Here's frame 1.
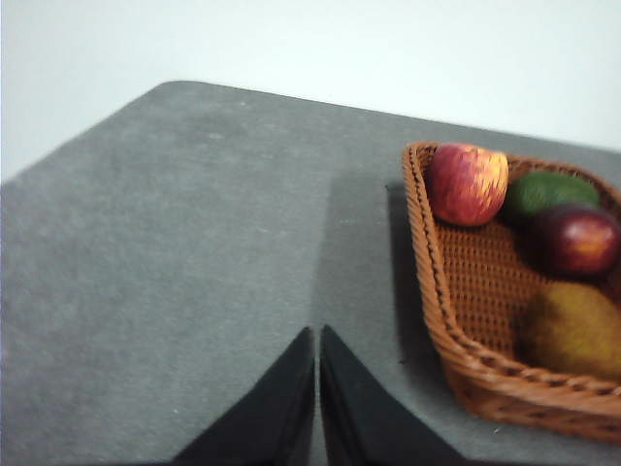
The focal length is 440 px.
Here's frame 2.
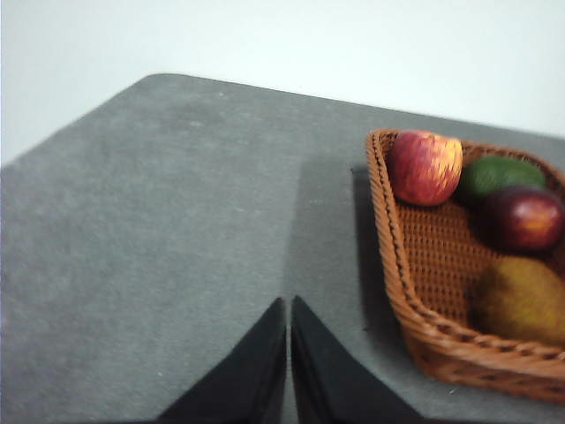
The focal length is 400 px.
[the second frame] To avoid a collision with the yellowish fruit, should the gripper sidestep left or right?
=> Left.
